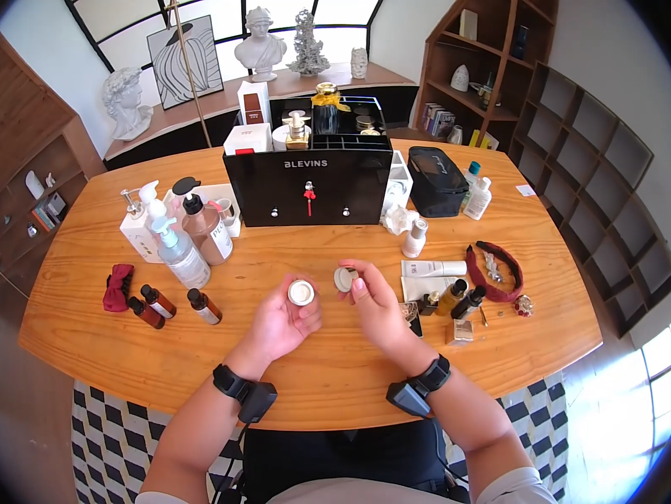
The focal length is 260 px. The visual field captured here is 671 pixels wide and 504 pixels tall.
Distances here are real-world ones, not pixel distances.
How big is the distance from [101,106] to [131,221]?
158.5 cm

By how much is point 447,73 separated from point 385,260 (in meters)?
2.28

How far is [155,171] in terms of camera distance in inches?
26.82

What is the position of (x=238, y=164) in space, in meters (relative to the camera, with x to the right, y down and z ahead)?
(-0.260, -0.239, 0.637)

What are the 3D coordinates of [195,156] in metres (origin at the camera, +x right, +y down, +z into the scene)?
(-0.466, -0.323, 0.731)

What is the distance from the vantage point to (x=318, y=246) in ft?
1.75

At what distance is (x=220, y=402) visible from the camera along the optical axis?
0.29m

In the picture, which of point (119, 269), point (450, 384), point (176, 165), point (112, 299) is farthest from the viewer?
point (176, 165)

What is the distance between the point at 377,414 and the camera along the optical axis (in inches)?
13.56

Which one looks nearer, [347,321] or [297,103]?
[347,321]

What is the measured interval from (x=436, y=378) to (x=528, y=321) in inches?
12.27

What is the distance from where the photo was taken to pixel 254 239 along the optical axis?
542mm

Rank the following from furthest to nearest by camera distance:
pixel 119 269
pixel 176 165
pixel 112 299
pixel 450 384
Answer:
pixel 176 165
pixel 119 269
pixel 112 299
pixel 450 384

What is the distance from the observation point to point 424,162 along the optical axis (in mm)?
566

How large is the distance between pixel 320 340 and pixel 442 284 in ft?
0.80

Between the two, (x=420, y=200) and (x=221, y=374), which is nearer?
(x=221, y=374)

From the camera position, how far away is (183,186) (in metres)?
0.36

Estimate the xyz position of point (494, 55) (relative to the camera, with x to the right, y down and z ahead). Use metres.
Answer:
(1.356, -1.608, 1.361)

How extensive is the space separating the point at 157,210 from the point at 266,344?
0.30 m

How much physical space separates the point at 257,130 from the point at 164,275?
1.205 ft

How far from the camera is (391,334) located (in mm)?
316

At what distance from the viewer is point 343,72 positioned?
195.2 cm

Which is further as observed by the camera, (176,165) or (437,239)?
(176,165)
